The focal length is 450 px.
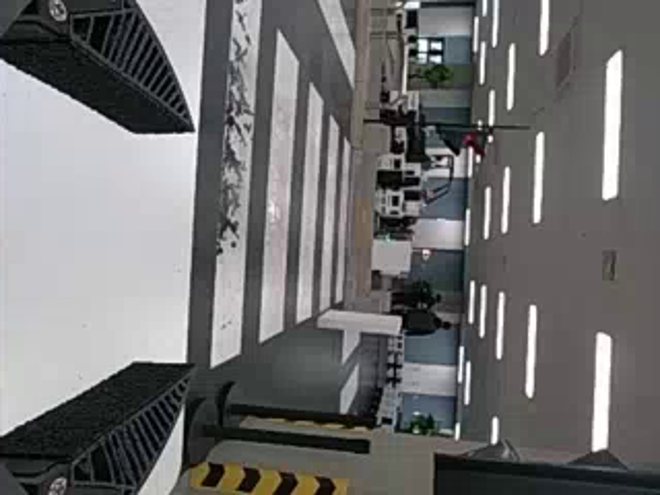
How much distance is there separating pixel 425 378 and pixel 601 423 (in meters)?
10.01

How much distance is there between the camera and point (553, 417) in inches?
192.01

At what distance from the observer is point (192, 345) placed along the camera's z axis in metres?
2.24

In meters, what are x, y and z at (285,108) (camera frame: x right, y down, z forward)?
(-0.338, -1.078, 3.478)

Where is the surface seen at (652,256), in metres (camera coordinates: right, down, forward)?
(2.256, 0.065, 2.992)

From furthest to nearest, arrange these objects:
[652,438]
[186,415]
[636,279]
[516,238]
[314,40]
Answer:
[516,238]
[314,40]
[636,279]
[652,438]
[186,415]

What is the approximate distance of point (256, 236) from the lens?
302.7cm

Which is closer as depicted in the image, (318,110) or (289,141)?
(289,141)

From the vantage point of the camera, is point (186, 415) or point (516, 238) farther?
point (516, 238)

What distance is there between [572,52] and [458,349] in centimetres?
979.0

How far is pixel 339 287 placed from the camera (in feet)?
20.16

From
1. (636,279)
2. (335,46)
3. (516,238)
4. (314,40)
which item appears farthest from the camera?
(516,238)

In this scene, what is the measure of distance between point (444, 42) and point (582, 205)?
398.23 inches

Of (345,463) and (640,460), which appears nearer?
(345,463)

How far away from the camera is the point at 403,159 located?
9244mm

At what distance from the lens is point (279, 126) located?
3.35 metres

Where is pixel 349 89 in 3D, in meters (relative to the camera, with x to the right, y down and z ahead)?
(0.276, -2.171, 6.132)

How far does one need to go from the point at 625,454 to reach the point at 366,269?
15.786ft

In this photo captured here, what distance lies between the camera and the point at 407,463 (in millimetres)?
2438

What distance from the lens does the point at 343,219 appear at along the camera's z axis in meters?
6.12

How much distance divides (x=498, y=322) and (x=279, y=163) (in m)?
6.46

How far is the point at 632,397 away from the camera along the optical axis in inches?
124.37

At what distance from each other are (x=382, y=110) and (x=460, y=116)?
6847 mm
